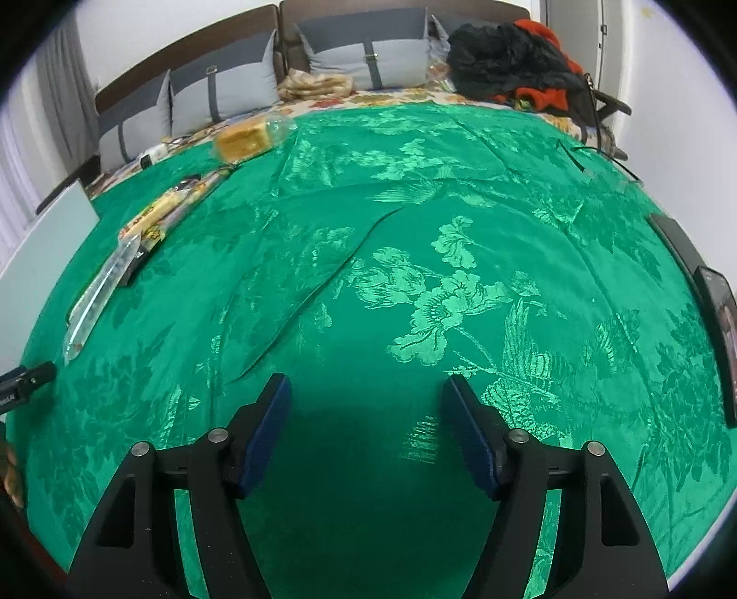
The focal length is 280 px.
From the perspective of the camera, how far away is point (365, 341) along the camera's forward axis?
13.9 cm

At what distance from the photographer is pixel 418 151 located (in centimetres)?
27.8

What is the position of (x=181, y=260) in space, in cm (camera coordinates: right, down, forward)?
(-15.4, -3.8, 20.1)

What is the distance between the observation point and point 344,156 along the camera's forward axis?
282 mm

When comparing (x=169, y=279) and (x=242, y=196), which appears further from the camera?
(x=242, y=196)

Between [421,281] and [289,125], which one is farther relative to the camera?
[289,125]

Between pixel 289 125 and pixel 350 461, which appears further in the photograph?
pixel 289 125

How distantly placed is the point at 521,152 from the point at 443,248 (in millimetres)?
229

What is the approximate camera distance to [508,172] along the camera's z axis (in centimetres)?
23.9

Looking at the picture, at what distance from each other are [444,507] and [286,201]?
0.800 ft

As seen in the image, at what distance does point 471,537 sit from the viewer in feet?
0.253

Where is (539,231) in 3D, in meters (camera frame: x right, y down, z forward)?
(0.131, -0.055, 0.179)

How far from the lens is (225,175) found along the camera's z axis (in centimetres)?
29.1

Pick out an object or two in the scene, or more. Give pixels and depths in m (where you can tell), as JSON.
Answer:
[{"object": "clear packet", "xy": [99, 295]}, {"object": "cake", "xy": [244, 138], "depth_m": 0.300}]

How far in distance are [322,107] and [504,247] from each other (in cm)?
91.3

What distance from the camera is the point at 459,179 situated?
0.755 feet

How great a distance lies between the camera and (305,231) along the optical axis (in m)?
0.199

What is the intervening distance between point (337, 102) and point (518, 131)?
729mm
